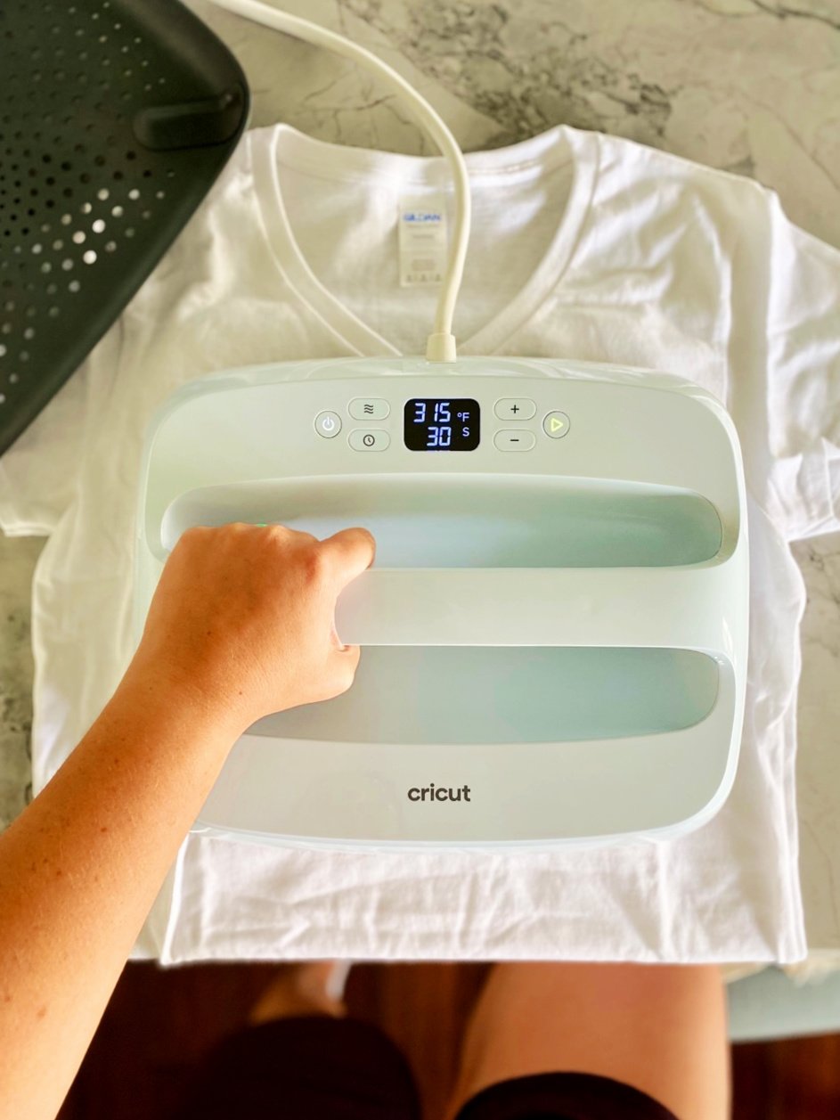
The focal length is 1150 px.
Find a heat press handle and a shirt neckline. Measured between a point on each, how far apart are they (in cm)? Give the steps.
Heat press handle: pixel (538, 607), depth ~ 55.3 cm
Shirt neckline: pixel (423, 175), depth ~ 69.3 cm
Gap across the image ~ 26.1 cm
Depth gap = 69.3 - 55.3 = 14.0 cm
Total distance = sqrt(gap across the image**2 + depth gap**2) = sqrt(26.1**2 + 14.0**2) = 29.6 cm
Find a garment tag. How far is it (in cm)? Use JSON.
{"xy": [422, 241], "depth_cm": 69.0}
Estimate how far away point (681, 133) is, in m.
0.712
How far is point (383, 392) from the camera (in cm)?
57.8
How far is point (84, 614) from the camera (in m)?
0.674
